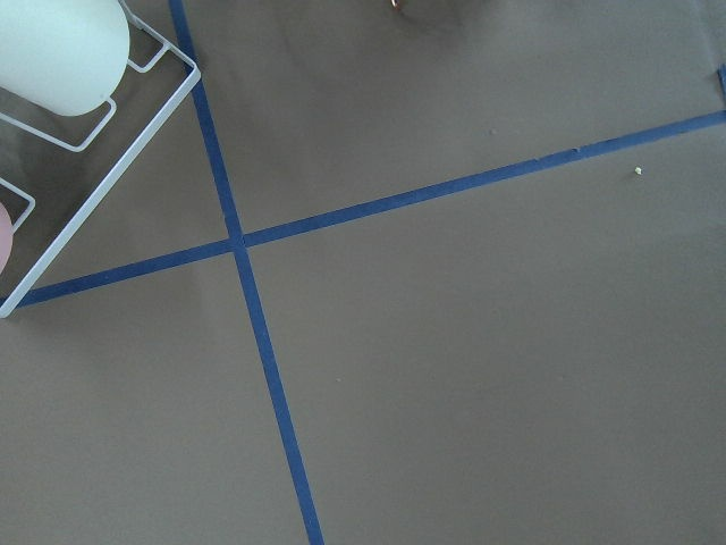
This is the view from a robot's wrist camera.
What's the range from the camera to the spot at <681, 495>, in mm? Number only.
397
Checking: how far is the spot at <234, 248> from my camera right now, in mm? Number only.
386
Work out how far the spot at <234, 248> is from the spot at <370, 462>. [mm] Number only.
185
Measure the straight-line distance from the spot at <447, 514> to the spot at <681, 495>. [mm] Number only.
180
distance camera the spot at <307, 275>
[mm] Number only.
388
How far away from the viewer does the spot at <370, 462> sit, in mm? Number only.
383
